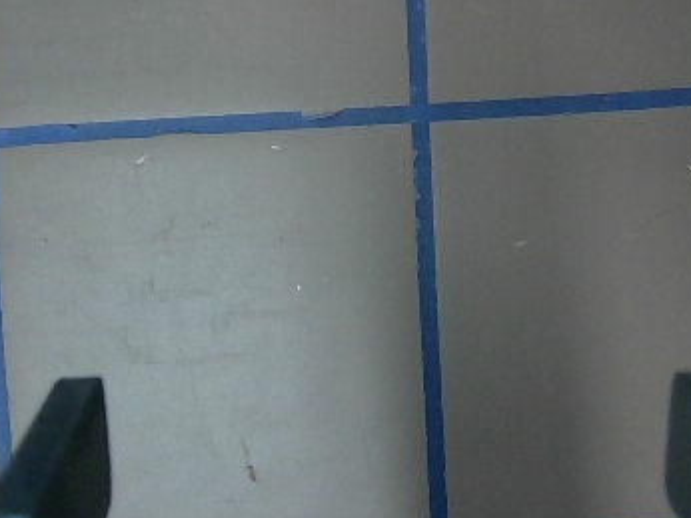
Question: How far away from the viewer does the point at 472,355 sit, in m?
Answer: 0.518

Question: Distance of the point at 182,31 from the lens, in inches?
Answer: 19.3

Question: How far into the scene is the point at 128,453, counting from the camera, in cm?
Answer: 52.5

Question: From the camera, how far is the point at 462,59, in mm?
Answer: 493

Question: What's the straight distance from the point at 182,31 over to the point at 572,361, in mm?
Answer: 276

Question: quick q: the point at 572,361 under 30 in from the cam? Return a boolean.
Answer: True

